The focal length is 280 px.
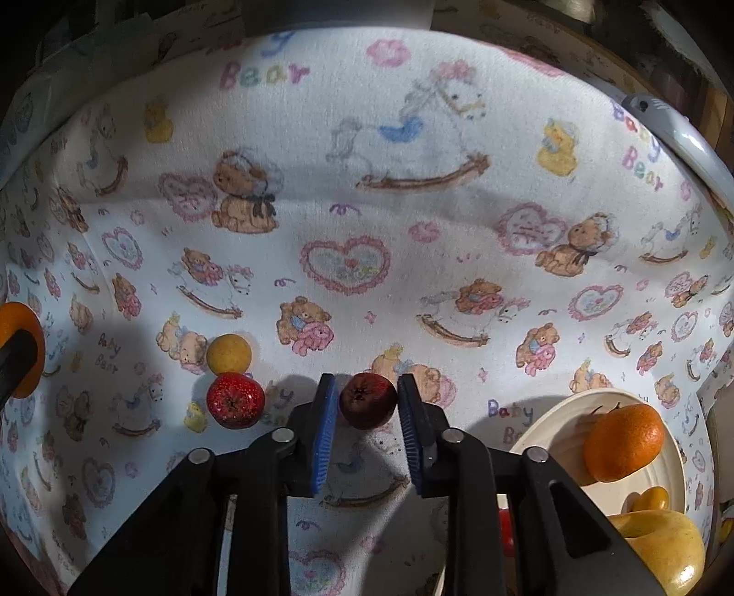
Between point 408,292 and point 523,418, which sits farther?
point 523,418

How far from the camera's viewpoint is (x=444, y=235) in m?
0.08

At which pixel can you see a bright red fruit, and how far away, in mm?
[235,400], 105 mm

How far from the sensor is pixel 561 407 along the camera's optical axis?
118mm

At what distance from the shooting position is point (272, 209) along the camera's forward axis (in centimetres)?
7.5

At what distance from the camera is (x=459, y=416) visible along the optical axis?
0.405ft

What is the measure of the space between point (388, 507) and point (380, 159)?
126mm

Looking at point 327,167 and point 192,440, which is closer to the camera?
point 327,167

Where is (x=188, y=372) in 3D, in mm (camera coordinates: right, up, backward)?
(-96, -34, -127)

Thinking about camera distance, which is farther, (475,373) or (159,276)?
(475,373)

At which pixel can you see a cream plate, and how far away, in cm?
(546, 424), 11.7 cm

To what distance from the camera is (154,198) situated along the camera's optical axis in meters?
0.07

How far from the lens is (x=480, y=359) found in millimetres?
127

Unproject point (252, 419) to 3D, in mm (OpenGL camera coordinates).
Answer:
(-49, -47, -106)

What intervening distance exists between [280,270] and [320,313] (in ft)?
0.09

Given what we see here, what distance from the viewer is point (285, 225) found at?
80 mm

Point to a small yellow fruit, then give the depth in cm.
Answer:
[228,354], 11.9 cm

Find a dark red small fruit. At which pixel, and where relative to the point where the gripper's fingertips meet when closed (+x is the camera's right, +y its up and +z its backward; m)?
(367, 400), offset (-0.001, 0.000, 0.021)

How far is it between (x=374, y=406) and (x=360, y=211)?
0.241 feet

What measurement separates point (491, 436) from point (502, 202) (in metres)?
0.11

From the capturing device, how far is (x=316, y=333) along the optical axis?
0.12m
